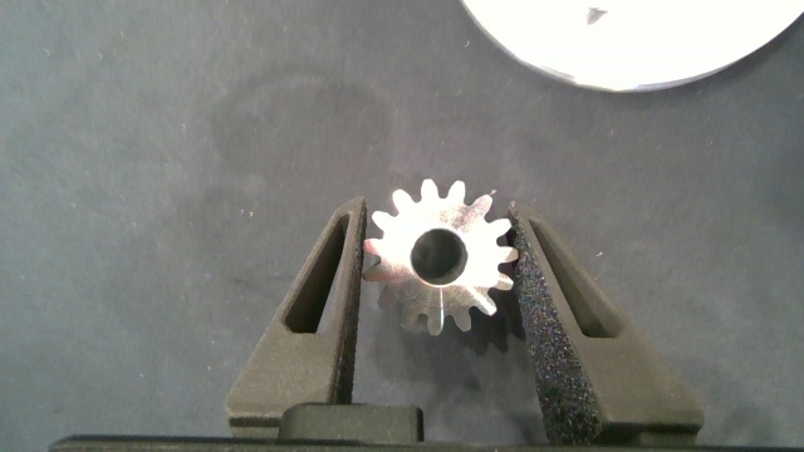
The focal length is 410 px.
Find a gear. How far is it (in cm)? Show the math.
Position in the image: (417, 268)
Opposite edges: (440, 197), (440, 332)
Size in the image = 332 - 197 = 135 px
Real size ≈ 3.8 cm
Depth = focal length * real size / size in the image = 410 * 3.8 / 135 = 11.5 cm
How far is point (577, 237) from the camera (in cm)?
14.5
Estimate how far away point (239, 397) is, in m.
0.066
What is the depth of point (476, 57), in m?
0.152
